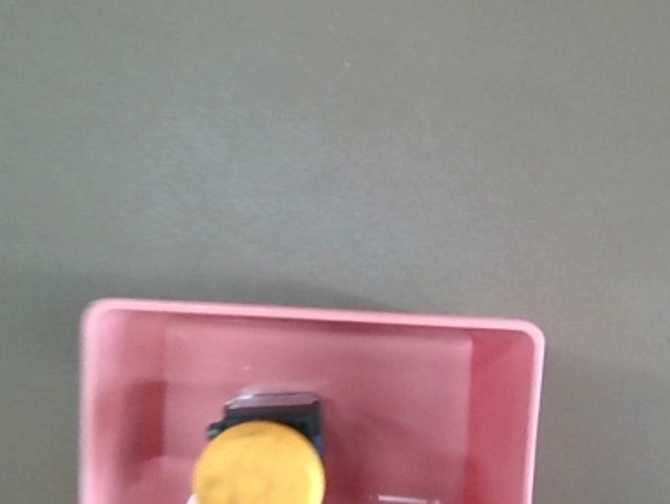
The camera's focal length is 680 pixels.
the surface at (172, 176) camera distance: 0.286 m.
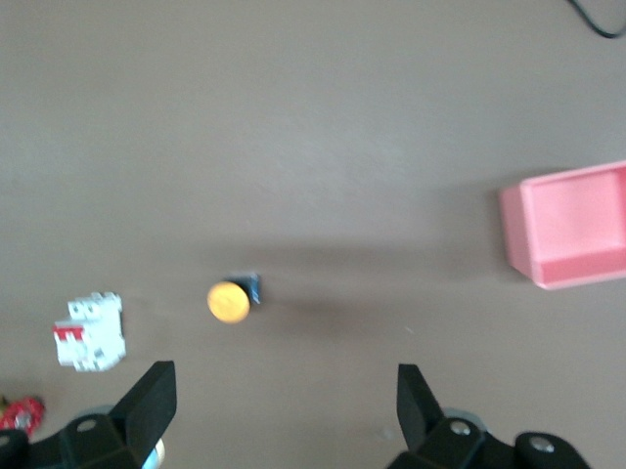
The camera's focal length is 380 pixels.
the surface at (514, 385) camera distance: 0.455 m.
